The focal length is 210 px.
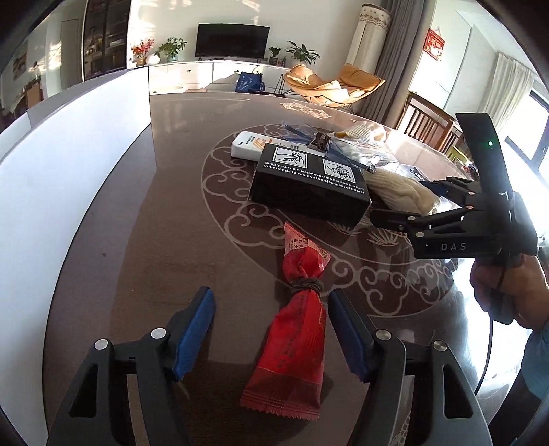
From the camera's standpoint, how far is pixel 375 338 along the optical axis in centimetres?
7.0

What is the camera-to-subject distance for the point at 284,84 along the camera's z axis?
6.933ft

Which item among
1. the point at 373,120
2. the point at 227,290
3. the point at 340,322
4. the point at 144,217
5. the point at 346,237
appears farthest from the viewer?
the point at 373,120

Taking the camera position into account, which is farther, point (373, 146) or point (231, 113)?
point (231, 113)

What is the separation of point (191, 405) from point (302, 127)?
1.291ft

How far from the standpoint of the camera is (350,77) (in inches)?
63.93

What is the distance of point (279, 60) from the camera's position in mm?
2027

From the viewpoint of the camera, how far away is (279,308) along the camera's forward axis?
13.1 centimetres

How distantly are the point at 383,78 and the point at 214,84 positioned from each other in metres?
2.11

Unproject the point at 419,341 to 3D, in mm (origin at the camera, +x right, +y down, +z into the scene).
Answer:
(124, 86, 126)

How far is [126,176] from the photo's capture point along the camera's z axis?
0.602 ft

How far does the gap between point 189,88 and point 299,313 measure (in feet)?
9.82

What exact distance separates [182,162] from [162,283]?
0.14 m

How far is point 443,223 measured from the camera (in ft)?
0.42

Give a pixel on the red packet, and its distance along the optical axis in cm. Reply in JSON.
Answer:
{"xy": [295, 329], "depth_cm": 9.7}

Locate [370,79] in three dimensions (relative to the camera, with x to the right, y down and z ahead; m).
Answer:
(0.992, -1.552, 1.452)

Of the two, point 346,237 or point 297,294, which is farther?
point 346,237

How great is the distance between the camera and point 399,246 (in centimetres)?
18.9
